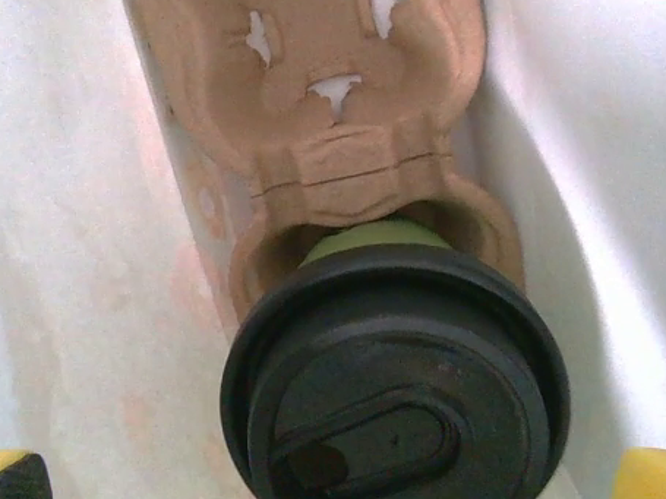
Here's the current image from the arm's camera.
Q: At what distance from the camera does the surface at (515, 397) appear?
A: 13.1 cm.
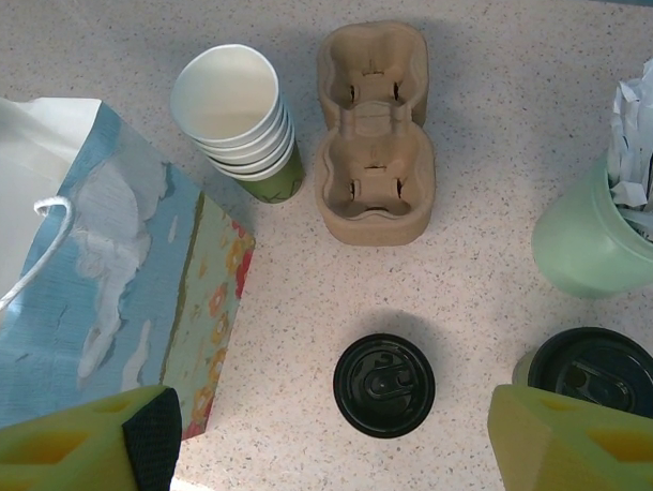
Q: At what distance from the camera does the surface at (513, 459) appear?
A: 8.1 cm.
